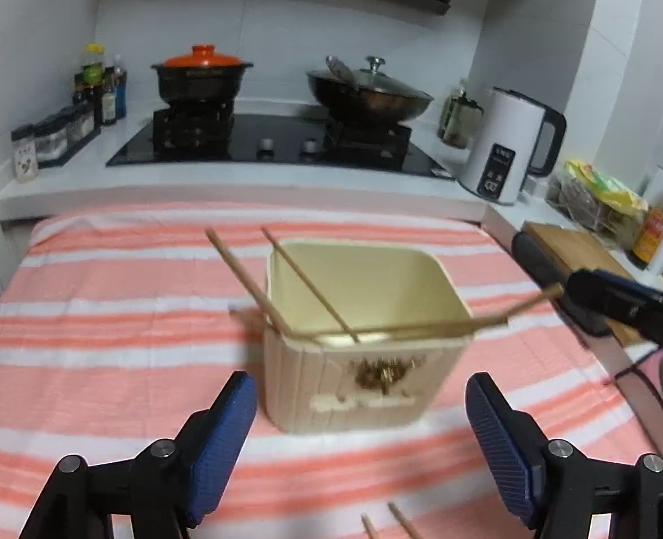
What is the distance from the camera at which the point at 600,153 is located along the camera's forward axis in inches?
28.15

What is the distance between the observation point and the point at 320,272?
12.66 inches

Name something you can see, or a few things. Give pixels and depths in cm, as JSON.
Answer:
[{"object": "freed chopstick", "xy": [476, 325], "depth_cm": 24.6}, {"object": "cream utensil holder", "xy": [363, 393], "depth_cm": 25.1}]

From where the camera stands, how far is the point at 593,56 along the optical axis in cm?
55.0

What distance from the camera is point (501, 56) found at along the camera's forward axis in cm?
83.3

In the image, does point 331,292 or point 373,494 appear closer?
point 373,494

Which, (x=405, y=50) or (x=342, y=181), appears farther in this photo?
(x=405, y=50)

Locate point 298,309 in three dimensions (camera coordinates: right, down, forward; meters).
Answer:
(-0.032, 0.038, 0.336)

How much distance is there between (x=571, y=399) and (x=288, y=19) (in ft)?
3.60

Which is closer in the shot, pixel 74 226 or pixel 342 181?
pixel 74 226

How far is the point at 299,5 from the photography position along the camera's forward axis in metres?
0.80

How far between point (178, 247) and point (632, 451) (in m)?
0.67

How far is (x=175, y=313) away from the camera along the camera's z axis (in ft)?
1.21

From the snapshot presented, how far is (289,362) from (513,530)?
249mm

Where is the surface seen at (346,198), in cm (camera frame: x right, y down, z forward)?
(2.5, -12.2, 59.5)

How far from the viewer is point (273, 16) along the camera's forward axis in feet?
2.66

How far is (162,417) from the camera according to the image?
267 millimetres

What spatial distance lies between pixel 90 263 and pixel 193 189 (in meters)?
0.20
